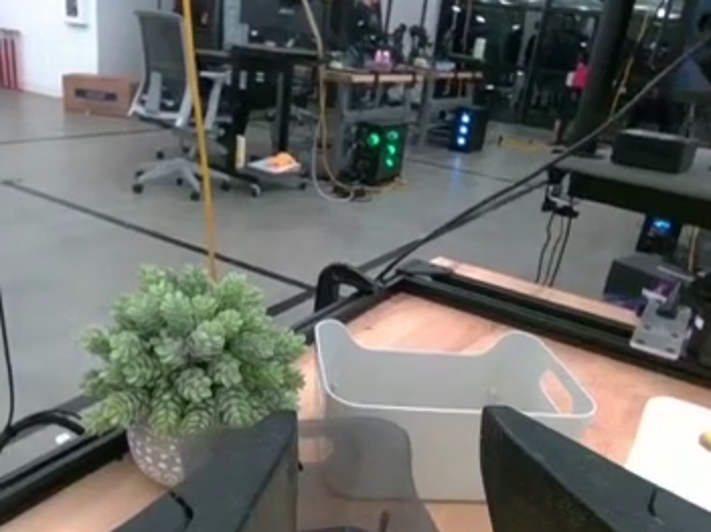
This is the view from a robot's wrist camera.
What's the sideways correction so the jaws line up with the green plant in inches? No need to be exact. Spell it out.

Three inches to the left

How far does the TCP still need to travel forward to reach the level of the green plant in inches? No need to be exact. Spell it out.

Eleven inches

